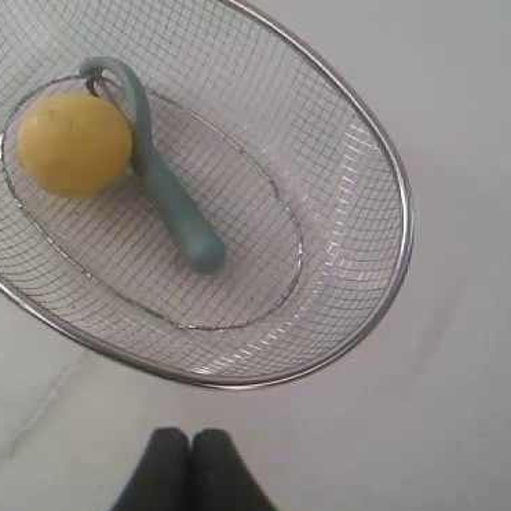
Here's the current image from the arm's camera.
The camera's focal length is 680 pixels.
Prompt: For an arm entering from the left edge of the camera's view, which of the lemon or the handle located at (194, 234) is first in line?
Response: the lemon

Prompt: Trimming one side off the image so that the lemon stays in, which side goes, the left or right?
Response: right

